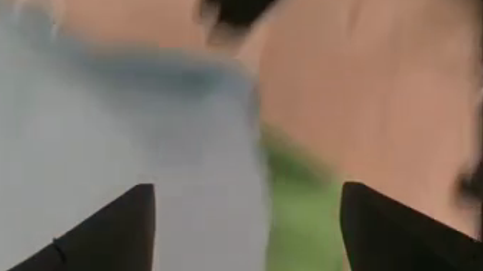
The light blue towel at (15, 122) lies roughly 16.9 cm from the fingertips.
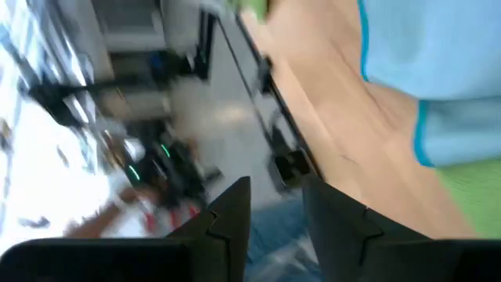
The blue towel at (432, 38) lies roughly 12.9 cm from the fingertips.
